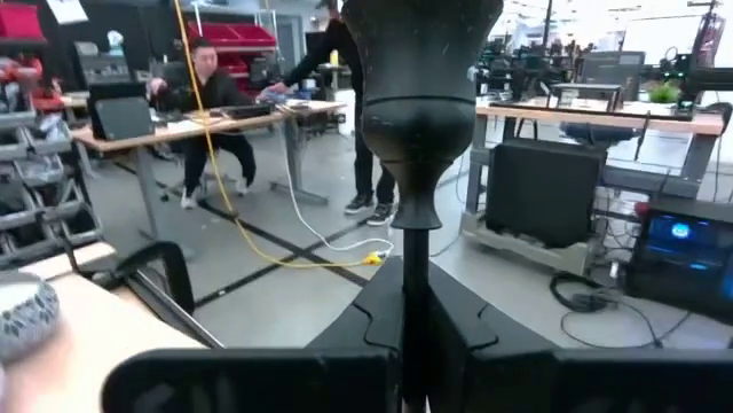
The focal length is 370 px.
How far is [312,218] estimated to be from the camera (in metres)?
2.877

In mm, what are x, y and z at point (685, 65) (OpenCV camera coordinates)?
(1608, -728, 1854)

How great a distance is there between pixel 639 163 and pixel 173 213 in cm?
325.8

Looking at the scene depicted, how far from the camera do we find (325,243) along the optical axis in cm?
249.3

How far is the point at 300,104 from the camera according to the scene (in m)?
3.140

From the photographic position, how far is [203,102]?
2.671 meters

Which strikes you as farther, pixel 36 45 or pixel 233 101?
pixel 233 101

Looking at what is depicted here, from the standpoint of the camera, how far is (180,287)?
616mm

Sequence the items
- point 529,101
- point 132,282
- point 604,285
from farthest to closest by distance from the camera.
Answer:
point 529,101
point 604,285
point 132,282

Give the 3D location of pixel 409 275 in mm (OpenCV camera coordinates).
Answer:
(10, 16, 89)

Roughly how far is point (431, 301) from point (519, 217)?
233.2 centimetres

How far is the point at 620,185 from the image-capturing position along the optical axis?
1998 mm

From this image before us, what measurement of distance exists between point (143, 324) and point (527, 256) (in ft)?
7.353

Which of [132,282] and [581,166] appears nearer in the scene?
[132,282]

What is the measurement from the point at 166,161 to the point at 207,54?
6.574ft

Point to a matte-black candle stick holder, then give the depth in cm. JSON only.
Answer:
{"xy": [418, 103], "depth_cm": 8.3}

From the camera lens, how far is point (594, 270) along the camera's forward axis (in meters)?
2.048

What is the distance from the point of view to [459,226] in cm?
269.1
